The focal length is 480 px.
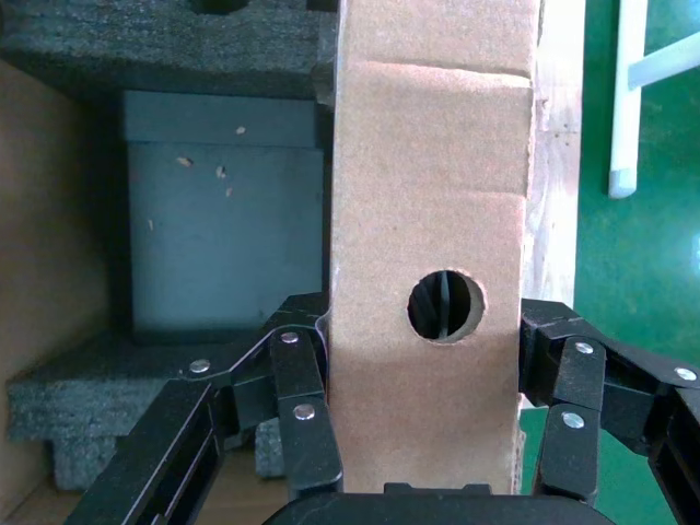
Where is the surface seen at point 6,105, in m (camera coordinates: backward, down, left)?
(-0.331, -0.104, 0.226)

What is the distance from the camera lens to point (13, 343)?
0.340m

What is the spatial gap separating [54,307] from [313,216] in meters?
0.218

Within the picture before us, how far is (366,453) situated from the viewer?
0.126m

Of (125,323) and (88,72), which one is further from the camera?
(125,323)

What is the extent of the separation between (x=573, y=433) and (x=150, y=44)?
0.339 m

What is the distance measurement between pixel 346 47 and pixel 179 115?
1.053ft

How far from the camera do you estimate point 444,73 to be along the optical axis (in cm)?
11.8

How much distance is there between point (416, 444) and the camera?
0.125 metres

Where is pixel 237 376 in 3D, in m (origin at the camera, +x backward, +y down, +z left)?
(-0.110, 0.026, 0.025)

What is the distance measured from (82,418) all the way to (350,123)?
0.315 meters

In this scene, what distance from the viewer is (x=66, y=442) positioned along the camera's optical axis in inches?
13.29

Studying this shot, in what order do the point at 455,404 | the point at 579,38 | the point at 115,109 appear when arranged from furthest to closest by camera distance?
the point at 579,38 > the point at 115,109 > the point at 455,404

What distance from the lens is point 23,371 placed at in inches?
13.78

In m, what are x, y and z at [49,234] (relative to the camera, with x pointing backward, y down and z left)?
(-0.384, -0.021, 0.231)

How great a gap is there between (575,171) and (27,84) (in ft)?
3.527

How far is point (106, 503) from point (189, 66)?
31.2 centimetres

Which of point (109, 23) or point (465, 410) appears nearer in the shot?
point (465, 410)

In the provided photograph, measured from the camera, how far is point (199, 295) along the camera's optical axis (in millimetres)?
437

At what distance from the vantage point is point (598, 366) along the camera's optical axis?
0.101 m

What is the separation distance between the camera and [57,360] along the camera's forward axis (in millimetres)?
383

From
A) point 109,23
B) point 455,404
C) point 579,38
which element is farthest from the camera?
point 579,38
